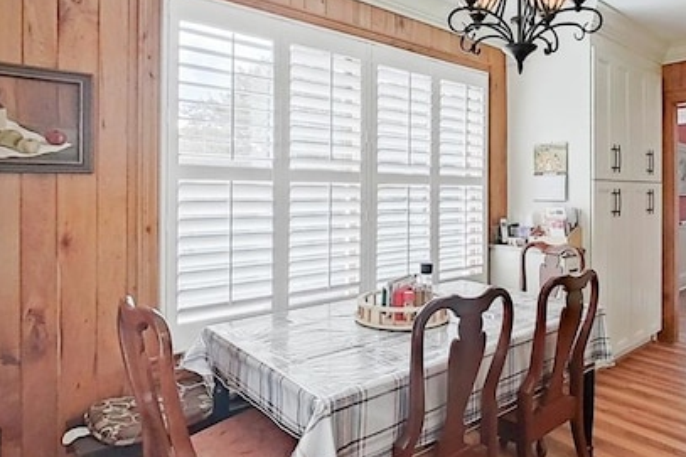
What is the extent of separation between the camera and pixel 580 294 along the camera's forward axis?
196cm

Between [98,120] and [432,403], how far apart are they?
1.76m

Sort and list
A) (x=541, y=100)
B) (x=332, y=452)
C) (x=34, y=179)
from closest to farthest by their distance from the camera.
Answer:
(x=332, y=452)
(x=34, y=179)
(x=541, y=100)

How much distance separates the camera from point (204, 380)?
232 centimetres

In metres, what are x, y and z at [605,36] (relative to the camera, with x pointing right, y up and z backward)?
(1.90, 1.39, -3.44)

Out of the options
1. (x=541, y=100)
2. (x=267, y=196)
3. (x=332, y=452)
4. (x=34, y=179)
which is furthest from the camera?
(x=541, y=100)

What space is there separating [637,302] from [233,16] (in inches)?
141

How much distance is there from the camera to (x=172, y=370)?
1.47m

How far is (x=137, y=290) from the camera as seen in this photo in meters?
2.47

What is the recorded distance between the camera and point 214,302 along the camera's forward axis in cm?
261

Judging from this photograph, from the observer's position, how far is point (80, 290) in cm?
235

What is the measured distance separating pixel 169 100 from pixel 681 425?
125 inches

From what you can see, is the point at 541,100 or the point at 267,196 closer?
the point at 267,196

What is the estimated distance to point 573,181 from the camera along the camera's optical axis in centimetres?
356

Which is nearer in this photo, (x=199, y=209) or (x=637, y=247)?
(x=199, y=209)

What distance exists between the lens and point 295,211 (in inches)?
111

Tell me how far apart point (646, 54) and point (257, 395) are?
12.9 ft

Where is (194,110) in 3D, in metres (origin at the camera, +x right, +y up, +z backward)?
(-0.67, 0.55, -2.50)

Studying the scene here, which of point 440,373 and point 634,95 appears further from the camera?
point 634,95

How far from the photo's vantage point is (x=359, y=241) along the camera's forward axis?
3132 millimetres

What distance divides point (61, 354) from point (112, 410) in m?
0.30

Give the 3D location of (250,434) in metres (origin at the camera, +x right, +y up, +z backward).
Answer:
(-0.31, -0.72, -1.97)

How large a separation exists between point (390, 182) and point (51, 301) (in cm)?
182
